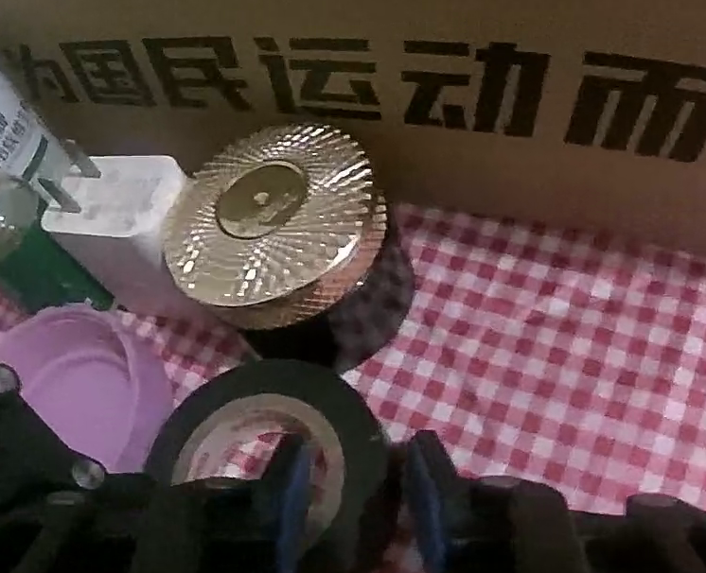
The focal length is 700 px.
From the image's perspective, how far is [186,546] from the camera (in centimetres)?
7.8

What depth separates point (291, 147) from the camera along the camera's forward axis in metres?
0.182

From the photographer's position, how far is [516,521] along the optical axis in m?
0.088

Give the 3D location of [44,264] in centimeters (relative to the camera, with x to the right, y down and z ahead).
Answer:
(-9.6, -0.7, 20.5)

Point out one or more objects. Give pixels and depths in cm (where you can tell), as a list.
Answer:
- white charger [120, 227]: 18.6 cm
- cardboard box [536, 105]
- purple lid [90, 388]: 20.1 cm
- green-based clear bottle [16, 237]
- black tape roll [271, 454]
- gold-lidded black jar [281, 237]: 16.8 cm

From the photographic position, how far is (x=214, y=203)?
18.0cm

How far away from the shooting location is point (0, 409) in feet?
0.437

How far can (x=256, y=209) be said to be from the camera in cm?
17.4

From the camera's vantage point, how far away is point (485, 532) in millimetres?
91

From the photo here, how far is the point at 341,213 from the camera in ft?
0.544
